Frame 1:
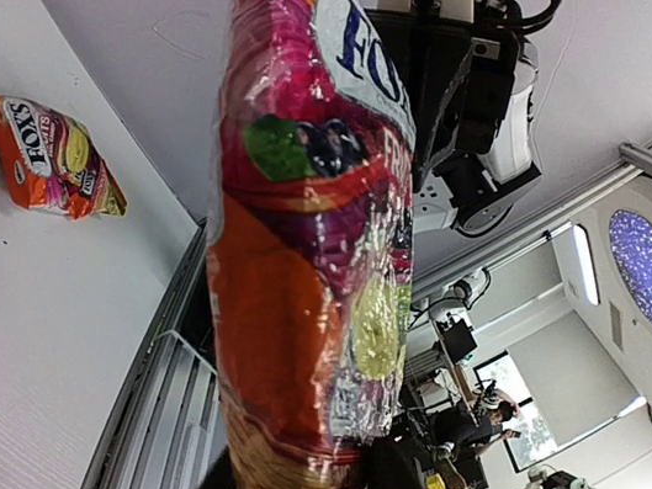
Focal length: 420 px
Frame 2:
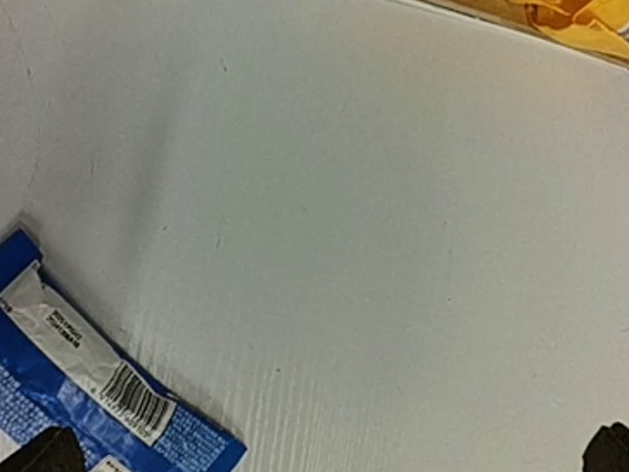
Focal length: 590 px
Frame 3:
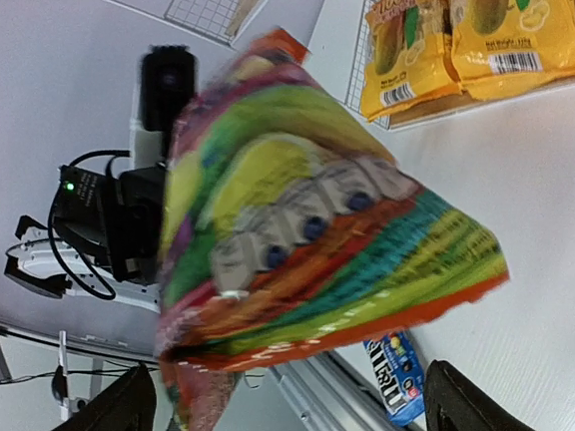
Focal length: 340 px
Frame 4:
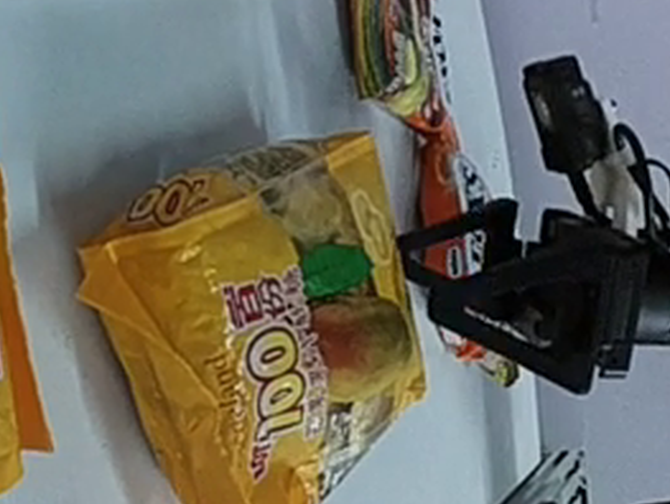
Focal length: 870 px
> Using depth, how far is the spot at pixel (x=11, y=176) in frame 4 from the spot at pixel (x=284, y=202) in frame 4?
100 mm
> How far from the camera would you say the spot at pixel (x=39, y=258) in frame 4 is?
284 mm
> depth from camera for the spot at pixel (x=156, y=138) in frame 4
350 mm
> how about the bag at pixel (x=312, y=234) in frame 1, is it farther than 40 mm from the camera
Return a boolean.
true
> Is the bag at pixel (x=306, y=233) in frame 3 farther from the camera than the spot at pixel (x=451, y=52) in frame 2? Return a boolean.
false
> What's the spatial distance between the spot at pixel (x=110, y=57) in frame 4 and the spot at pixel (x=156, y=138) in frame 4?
39 mm
